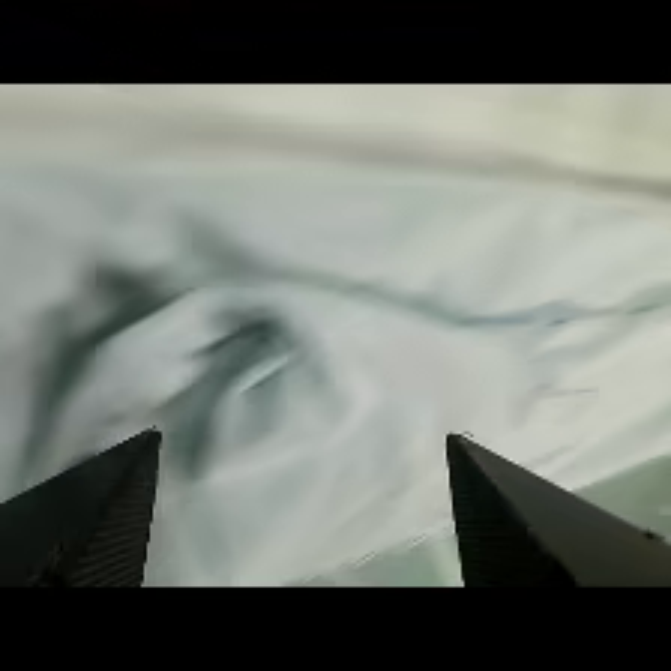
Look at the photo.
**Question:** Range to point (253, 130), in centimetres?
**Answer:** roughly 20.8 centimetres

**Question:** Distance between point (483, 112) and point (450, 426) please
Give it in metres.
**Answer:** roughly 0.144 metres

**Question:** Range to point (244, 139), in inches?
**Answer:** roughly 8.2 inches

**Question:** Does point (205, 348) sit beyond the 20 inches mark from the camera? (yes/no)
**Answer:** no

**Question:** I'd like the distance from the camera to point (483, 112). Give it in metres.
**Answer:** roughly 0.266 metres

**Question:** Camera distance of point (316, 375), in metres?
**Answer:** roughly 0.267 metres

